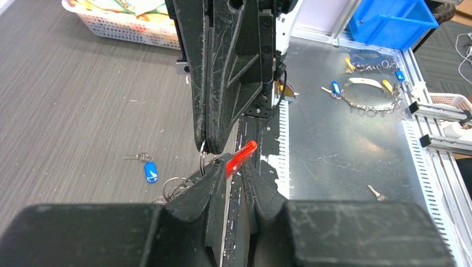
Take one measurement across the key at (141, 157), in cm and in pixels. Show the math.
True size ≈ 5.8 cm
Edge pixels: (124, 157), (152, 157)
Size in the image = 152 − 124 = 28 px
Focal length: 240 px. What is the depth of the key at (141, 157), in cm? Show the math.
Distance = focal length × true size ÷ size in the image = 240 × 5.8 ÷ 28 = 49.7 cm
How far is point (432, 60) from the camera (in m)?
2.25
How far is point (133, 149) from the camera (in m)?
0.53
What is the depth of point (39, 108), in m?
0.55
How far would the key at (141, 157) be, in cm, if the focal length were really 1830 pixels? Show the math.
Distance = focal length × true size ÷ size in the image = 1830 × 5.8 ÷ 28 = 379.1 cm
